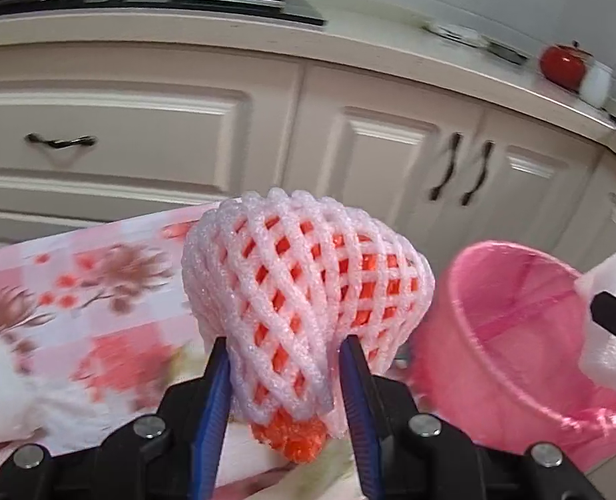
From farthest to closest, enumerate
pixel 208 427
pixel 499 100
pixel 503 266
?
pixel 499 100 → pixel 503 266 → pixel 208 427

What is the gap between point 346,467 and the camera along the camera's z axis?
218 mm

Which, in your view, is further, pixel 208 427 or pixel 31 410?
pixel 31 410

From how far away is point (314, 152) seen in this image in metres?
0.630

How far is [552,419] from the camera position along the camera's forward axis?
0.239 meters

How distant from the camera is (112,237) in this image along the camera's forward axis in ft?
1.317

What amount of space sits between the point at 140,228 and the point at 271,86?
27.9 cm

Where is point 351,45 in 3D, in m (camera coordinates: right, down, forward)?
(0.060, -0.271, 0.497)

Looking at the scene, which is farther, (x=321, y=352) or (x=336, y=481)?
(x=336, y=481)

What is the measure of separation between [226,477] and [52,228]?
2.157 ft

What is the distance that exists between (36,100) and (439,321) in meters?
0.642

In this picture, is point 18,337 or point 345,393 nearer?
point 345,393

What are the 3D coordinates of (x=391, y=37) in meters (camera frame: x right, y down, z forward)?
(0.141, -0.348, 0.603)

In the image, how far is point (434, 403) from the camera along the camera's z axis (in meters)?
0.322

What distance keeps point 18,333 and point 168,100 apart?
15.86 inches

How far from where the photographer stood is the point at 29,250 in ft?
1.171

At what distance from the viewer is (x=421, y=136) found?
0.625m

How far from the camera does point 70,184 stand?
621mm

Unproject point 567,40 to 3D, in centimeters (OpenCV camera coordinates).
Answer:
(81.3, -64.3, 96.7)

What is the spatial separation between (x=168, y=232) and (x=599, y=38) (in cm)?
120.5

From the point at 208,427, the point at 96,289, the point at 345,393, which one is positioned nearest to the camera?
the point at 208,427

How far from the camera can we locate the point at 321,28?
0.514m

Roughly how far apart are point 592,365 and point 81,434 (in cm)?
32.0
